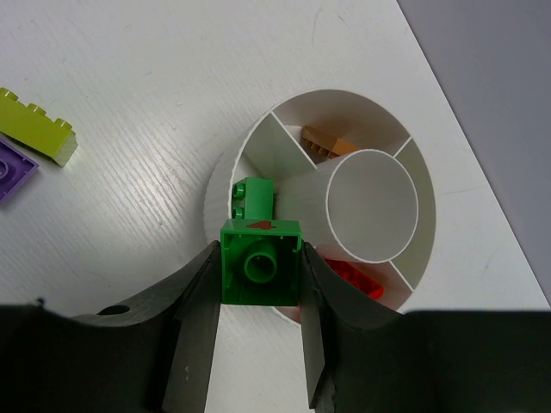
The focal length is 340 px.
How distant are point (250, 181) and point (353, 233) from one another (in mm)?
74

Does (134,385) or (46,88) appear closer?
(134,385)

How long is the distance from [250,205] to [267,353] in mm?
134

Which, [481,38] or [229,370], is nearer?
[229,370]

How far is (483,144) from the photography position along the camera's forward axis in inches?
15.02

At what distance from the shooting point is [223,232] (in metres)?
0.131

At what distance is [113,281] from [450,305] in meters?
0.334

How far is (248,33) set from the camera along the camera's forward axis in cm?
28.7

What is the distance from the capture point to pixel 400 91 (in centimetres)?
35.4

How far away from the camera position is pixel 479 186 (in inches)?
15.51

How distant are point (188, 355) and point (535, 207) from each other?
43.1 centimetres

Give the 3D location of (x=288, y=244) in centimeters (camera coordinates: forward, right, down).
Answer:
(13.6, 0.5, 1.3)

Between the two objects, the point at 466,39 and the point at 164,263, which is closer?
the point at 164,263

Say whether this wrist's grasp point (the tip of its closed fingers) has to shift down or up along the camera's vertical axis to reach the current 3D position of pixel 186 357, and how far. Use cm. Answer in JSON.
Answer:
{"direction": "down", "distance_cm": 2.1}

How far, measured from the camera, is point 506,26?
0.302m

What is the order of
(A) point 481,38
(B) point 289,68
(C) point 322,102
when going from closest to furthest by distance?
(C) point 322,102, (B) point 289,68, (A) point 481,38

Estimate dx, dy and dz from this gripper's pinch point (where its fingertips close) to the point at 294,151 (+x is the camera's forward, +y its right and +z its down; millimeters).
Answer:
(48, 17, -52)

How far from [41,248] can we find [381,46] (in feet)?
1.156

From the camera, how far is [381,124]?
0.760 feet

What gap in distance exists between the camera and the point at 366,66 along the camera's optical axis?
13.26 inches

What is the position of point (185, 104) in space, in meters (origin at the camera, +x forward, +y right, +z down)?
(0.261, -0.070, -0.083)

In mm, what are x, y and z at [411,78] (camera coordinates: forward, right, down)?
(361, 147, -144)

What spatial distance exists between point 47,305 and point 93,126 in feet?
0.407

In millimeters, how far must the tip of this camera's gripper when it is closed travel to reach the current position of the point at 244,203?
71

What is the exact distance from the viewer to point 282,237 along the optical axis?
0.134 m

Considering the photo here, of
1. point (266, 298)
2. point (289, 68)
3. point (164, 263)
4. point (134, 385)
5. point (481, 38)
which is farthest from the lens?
point (481, 38)

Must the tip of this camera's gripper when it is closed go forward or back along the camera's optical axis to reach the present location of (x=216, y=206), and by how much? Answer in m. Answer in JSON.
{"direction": "forward", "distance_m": 0.049}
